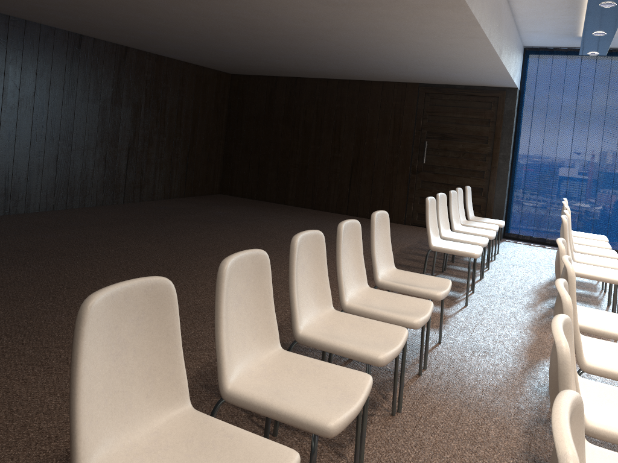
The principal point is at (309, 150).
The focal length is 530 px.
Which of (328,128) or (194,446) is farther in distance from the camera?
(328,128)

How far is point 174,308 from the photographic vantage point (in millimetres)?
1676

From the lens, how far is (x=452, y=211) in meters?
6.05

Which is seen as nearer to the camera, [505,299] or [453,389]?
[453,389]

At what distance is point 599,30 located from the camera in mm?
6126

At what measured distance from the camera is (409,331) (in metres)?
3.92

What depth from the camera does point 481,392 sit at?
9.98 ft

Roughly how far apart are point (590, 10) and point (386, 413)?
4.56 meters

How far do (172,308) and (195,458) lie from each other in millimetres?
425

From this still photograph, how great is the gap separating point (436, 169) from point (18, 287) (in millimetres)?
6640

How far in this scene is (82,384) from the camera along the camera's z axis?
4.47 feet

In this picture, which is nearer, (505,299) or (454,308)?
(454,308)

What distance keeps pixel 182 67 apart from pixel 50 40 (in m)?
2.67

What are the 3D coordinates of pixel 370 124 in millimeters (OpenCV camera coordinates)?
(1093, -454, 9434)

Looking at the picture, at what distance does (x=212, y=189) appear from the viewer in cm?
1056

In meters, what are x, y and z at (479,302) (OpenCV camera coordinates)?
(1.57, 1.41, 4.88)

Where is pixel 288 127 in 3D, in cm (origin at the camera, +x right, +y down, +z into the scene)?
(-40, -43, 1015)

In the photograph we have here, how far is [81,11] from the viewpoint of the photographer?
571cm

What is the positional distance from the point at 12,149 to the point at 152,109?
251 cm

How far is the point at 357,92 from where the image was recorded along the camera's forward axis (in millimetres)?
9552

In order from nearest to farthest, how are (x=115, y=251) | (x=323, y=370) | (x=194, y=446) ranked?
(x=194, y=446)
(x=323, y=370)
(x=115, y=251)

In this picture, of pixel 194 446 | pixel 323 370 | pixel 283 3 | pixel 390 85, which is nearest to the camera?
pixel 194 446

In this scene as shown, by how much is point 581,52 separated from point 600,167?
1845mm
